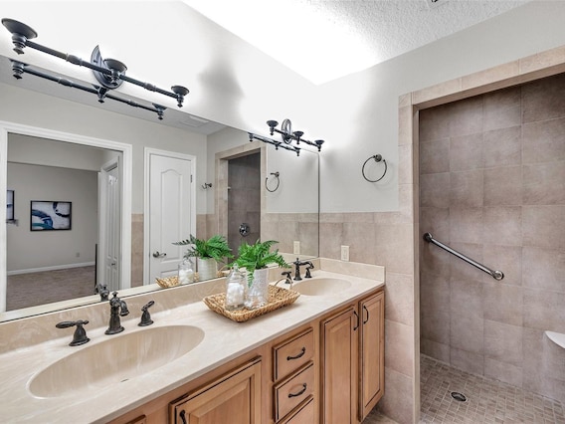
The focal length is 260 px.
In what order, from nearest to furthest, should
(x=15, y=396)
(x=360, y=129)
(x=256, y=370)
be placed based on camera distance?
(x=15, y=396) → (x=256, y=370) → (x=360, y=129)

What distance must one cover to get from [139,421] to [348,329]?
108 cm

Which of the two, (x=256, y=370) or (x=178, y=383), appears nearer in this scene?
(x=178, y=383)

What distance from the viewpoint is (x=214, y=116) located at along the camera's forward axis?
165 cm

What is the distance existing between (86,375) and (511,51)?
2.47 meters

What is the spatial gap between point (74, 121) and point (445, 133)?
274 centimetres

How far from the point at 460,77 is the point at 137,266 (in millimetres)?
2111

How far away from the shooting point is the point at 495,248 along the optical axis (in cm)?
213

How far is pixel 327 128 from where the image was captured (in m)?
2.21

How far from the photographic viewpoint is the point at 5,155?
1019mm

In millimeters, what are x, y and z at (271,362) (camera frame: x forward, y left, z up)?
(1074, 43, -610)

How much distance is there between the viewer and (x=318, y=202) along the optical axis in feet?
7.43

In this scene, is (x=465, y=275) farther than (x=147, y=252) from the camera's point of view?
Yes

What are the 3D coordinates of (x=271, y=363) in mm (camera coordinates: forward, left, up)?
(1074, 43, -614)

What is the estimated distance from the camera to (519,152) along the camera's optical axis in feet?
6.63

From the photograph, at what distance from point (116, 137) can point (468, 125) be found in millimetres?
2663

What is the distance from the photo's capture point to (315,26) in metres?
1.60

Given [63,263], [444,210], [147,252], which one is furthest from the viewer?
[444,210]

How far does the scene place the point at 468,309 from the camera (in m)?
2.27

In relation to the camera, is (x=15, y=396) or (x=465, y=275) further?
(x=465, y=275)

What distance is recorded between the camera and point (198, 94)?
1.57m

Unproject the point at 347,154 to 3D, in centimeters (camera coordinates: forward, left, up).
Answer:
(208, -52, 46)

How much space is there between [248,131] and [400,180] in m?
1.10
